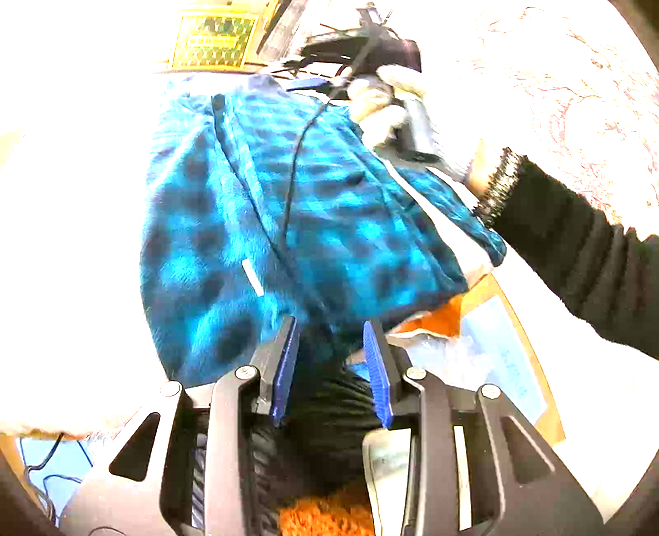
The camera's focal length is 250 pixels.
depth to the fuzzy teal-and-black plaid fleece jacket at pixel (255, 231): 9.3 inches
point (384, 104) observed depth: 8.1 inches
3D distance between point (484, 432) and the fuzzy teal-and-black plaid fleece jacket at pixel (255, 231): 9.2 inches
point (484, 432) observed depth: 2.0 inches
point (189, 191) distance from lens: 9.0 inches
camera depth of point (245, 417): 2.4 inches
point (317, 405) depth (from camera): 12.4 inches
